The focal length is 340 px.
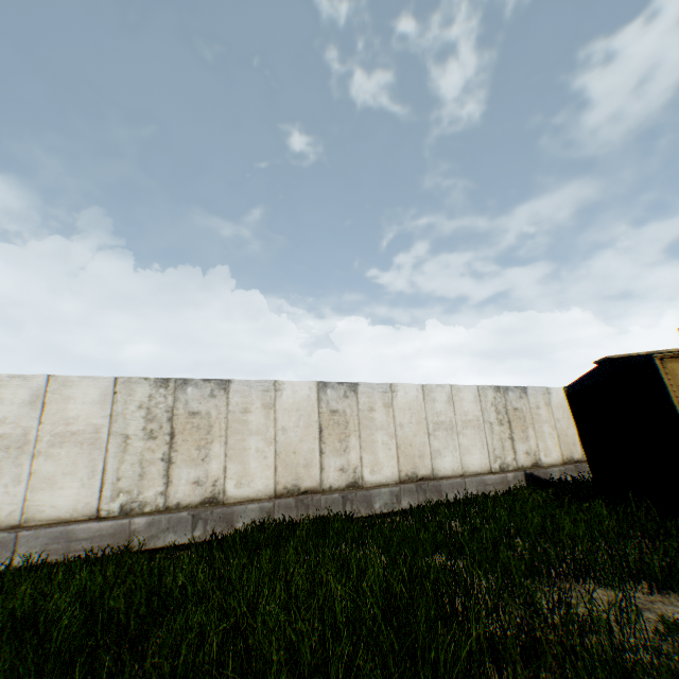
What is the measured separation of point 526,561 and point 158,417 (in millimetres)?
7797

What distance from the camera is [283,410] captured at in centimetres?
913

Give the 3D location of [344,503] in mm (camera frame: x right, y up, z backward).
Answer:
(128, -4379, -9070)

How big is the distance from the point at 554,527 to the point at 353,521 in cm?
422

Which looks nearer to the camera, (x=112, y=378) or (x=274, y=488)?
(x=112, y=378)

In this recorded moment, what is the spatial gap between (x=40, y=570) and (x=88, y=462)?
7.93ft

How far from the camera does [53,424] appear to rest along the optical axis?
23.3 ft

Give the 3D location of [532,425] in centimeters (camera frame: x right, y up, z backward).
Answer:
(722, -324, -1273)

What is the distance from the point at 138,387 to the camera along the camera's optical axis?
791 centimetres

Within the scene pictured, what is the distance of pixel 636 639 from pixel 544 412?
10.7 m

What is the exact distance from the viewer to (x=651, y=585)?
191 inches

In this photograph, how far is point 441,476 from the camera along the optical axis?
1055cm

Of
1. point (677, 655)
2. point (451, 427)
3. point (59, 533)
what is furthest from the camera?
point (451, 427)

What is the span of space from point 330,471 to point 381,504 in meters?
1.77

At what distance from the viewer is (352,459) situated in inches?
375

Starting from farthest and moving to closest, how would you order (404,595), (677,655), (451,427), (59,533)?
(451,427)
(59,533)
(404,595)
(677,655)

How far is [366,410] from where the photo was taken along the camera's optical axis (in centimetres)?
1013

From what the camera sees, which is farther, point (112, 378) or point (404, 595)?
point (112, 378)

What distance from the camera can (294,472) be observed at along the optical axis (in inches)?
347

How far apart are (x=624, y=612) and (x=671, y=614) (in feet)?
1.87

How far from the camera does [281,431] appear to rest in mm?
8961

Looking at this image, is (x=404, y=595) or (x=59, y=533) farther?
(x=59, y=533)

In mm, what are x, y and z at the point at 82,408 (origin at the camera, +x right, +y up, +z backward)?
(-5589, -1510, -7375)
